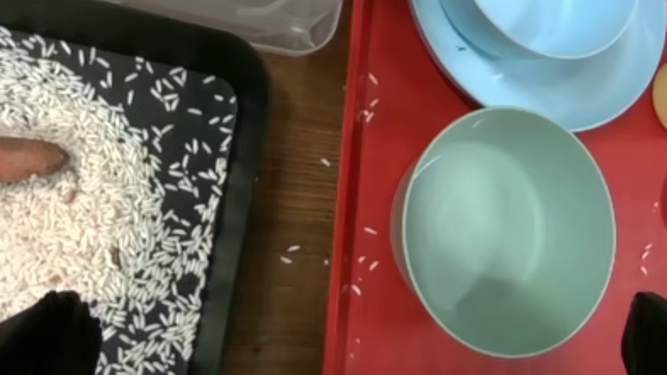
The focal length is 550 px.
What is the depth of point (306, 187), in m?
0.284
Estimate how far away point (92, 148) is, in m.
0.250
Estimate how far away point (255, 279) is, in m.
0.270
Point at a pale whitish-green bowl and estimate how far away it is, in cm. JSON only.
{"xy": [504, 223], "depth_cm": 31.3}
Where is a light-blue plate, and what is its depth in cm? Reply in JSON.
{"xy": [584, 90], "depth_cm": 34.0}
